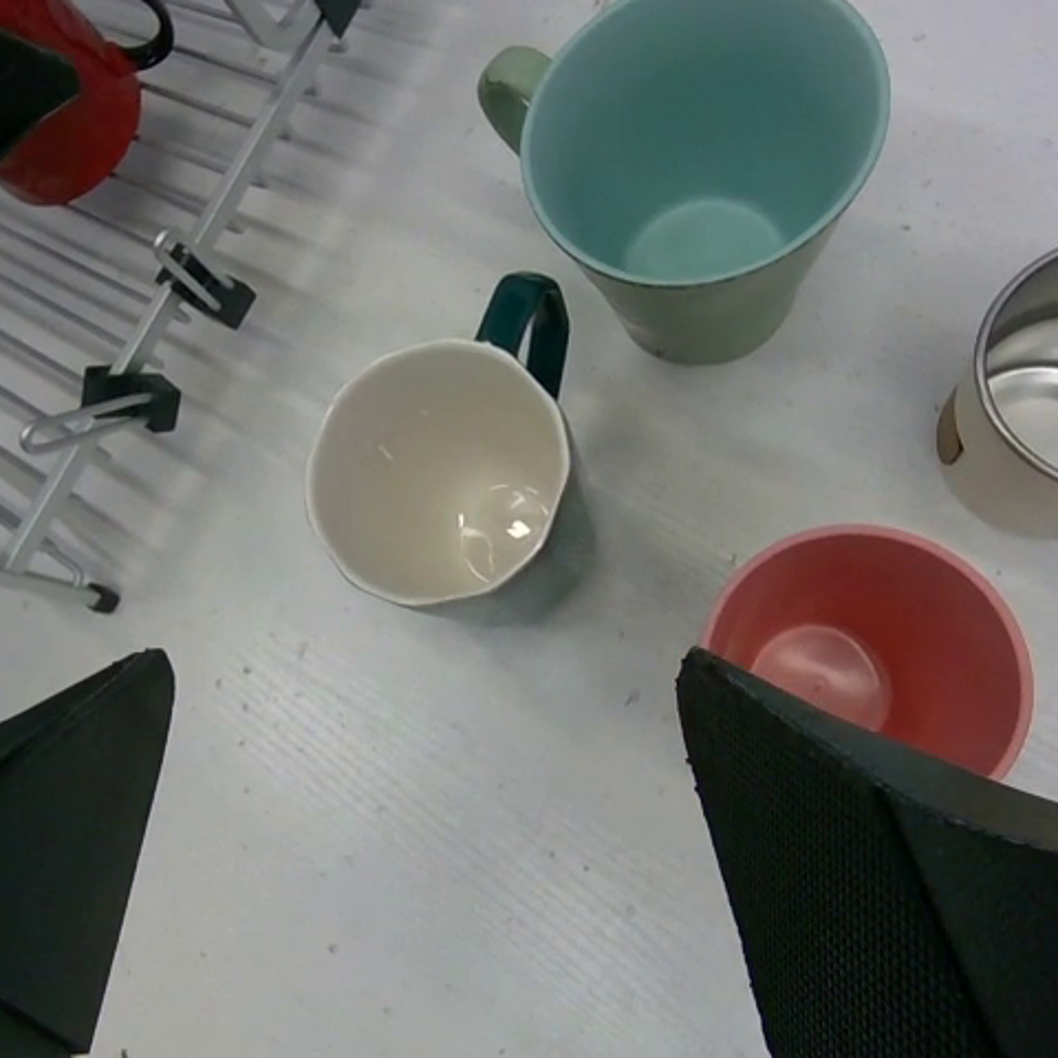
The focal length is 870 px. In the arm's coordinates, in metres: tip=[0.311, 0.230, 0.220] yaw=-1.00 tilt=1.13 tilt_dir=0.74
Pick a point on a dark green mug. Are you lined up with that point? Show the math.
Dark green mug: pixel (439, 477)
Going straight down, the gripper lands at: (599, 701)
Error right in the image ≈ -0.051 m
Error up in the image ≈ 0.084 m
Image right, in the arm's axes = (cos(yaw), sin(yaw)) = (cos(-1.00), sin(-1.00)) = (0.540, -0.841)
Image up, in the arm's axes = (-sin(yaw), cos(yaw)) = (0.841, 0.540)
Move = error right × image right + error up × image up = -0.051 × (0.540, -0.841) + 0.084 × (0.841, 0.540) = (0.043, 0.088) m
New position = tip + move = (0.311, 0.230) + (0.043, 0.088) = (0.354, 0.318) m
Distance to move = √(0.043² + 0.088²) = 0.098 m
Lined up (within 0.02 m)? 0.098 ≥ 0.02, so no
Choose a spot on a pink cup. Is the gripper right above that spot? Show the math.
Pink cup: pixel (871, 638)
Going straight down, the gripper lands at: (599, 701)
Error right in the image ≈ 0.098 m
Error up in the image ≈ 0.020 m
Image right, in the arm's axes = (cos(yaw), sin(yaw)) = (cos(-1.00), sin(-1.00)) = (0.540, -0.841)
Image up, in the arm's axes = (-sin(yaw), cos(yaw)) = (0.841, 0.540)
Move = error right × image right + error up × image up = 0.098 × (0.540, -0.841) + 0.020 × (0.841, 0.540) = (0.070, -0.072) m
New position = tip + move = (0.311, 0.230) + (0.070, -0.072) = (0.381, 0.158) m
Distance to move = √(0.070² + (-0.072)²) = 0.100 m
Lined up (within 0.02 m)? 0.100 ≥ 0.02, so no
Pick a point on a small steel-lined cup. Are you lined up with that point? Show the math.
Small steel-lined cup: pixel (1039, 419)
Going straight down, the gripper lands at: (599, 701)
Error right in the image ≈ 0.162 m
Error up in the image ≈ 0.097 m
Image right, in the arm's axes = (cos(yaw), sin(yaw)) = (cos(-1.00), sin(-1.00)) = (0.540, -0.841)
Image up, in the arm's axes = (-sin(yaw), cos(yaw)) = (0.841, 0.540)
Move = error right × image right + error up × image up = 0.162 × (0.540, -0.841) + 0.097 × (0.841, 0.540) = (0.169, -0.084) m
New position = tip + move = (0.311, 0.230) + (0.169, -0.084) = (0.480, 0.146) m
Distance to move = √(0.169² + (-0.084)²) = 0.189 m
Lined up (within 0.02 m)? 0.189 ≥ 0.02, so no
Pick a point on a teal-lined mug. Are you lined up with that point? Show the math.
Teal-lined mug: pixel (708, 164)
Going straight down, the gripper lands at: (599, 701)
Error right in the image ≈ 0.056 m
Error up in the image ≈ 0.200 m
Image right, in the arm's axes = (cos(yaw), sin(yaw)) = (cos(-1.00), sin(-1.00)) = (0.540, -0.841)
Image up, in the arm's axes = (-sin(yaw), cos(yaw)) = (0.841, 0.540)
Move = error right × image right + error up × image up = 0.056 × (0.540, -0.841) + 0.200 × (0.841, 0.540) = (0.198, 0.061) m
New position = tip + move = (0.311, 0.230) + (0.198, 0.061) = (0.509, 0.291) m
Distance to move = √(0.198² + 0.061²) = 0.207 m
Lined up (within 0.02 m)? 0.207 ≥ 0.02, so no
